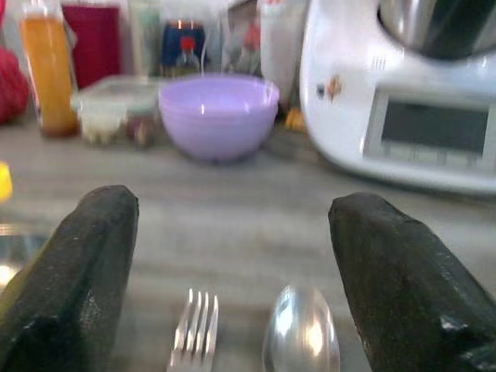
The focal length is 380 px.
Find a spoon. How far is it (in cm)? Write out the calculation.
Position in the image: (301, 349)
Edges: (263, 351), (339, 351)
Span in pixels = 339 - 263 = 76 px
Real span ≈ 4.1 cm
Distance from the camera = focal length · real span / span in pixels = 380 · 4.1 / 76 = 20.5 cm
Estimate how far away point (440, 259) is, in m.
0.07
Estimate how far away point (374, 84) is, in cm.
40.8
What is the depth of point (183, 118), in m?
0.41
